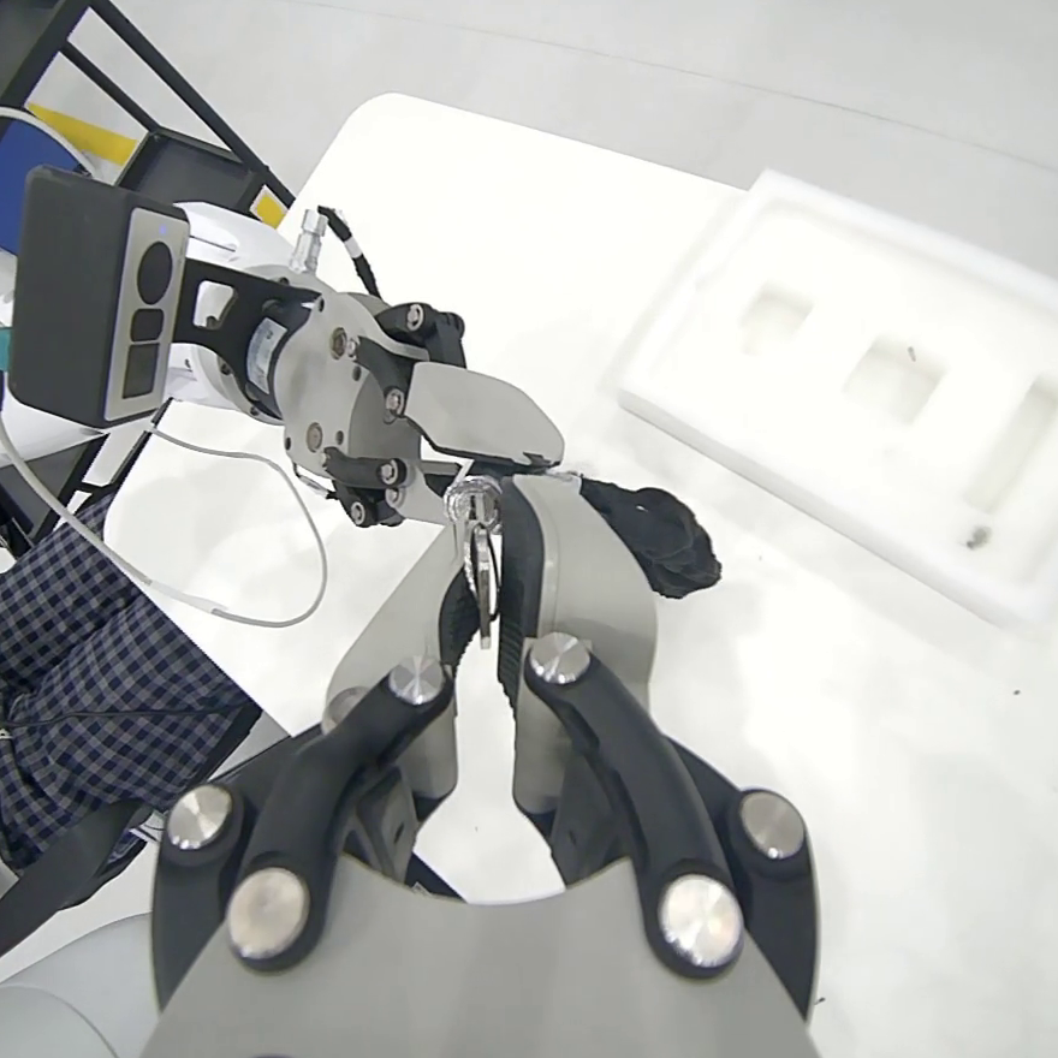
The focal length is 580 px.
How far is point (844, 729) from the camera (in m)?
0.38
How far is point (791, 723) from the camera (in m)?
0.39
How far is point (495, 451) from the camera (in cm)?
17.7
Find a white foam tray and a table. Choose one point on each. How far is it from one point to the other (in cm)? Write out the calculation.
White foam tray: at (910, 388), depth ≈ 37.7 cm
Table: at (957, 809), depth ≈ 35.0 cm
Gap across the image ≈ 27.5 cm
Depth gap = 37.7 − 35.0 = 2.7 cm
Total distance = √(gap across the image² + depth gap²) = √(27.5² + 2.7²) = 27.6 cm
